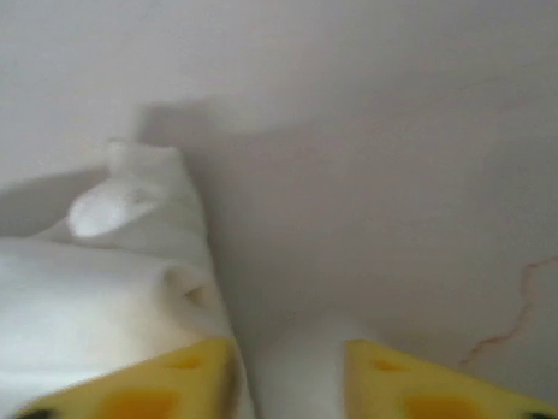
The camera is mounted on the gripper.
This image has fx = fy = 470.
### Tell me whether pixel <542, 343> is closer to the camera than pixel <251, 41>. True or false?
true

### Tell me whether pixel <554, 129> is closer to the camera than pixel <6, 313>. True or false?
true

### distance camera pixel <389, 332>
10.1 cm

### What is the distance between the camera and pixel <106, 300>?
10.3 cm

